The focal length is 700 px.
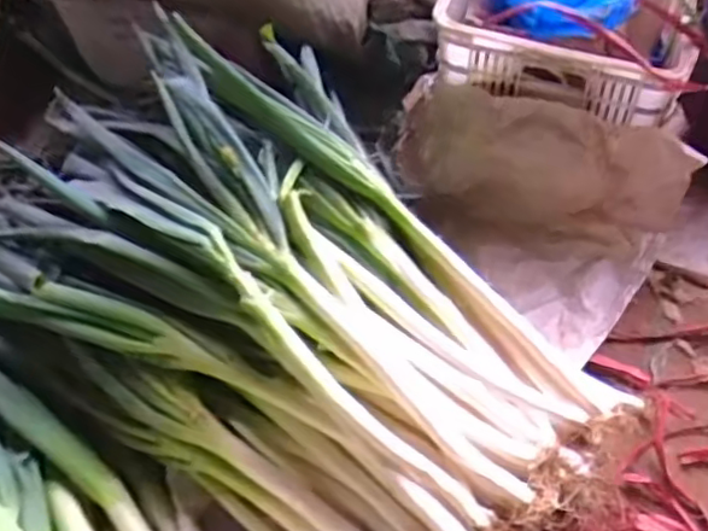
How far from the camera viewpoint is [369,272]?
2.749ft

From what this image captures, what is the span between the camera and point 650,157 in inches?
36.41

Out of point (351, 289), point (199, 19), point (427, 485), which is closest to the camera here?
point (427, 485)

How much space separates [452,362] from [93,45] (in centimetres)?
98.8

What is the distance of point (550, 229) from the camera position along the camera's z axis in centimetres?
104.6

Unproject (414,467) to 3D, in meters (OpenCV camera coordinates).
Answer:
(0.063, 0.204, 0.695)

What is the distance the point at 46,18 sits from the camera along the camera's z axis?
4.668 feet

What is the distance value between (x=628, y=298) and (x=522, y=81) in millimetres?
340

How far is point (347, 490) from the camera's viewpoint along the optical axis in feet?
2.50

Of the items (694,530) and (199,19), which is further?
(199,19)

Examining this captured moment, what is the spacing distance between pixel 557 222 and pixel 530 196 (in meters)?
0.06

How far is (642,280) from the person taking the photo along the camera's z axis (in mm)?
936

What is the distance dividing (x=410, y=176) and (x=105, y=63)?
62.0 cm

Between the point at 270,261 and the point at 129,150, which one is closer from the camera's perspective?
the point at 270,261

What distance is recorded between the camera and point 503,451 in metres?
0.69

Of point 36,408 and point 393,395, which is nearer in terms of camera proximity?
point 393,395

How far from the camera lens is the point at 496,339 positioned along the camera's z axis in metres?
0.78

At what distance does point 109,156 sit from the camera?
99.6cm

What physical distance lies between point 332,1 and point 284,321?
2.213 feet

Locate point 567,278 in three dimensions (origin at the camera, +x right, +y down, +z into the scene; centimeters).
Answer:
(30.8, 1.7, 96.4)

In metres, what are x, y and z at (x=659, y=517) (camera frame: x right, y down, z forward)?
(0.344, 0.286, 0.721)

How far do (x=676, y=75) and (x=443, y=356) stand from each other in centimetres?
47.6

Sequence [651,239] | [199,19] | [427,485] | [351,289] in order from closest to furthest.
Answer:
[427,485]
[351,289]
[651,239]
[199,19]
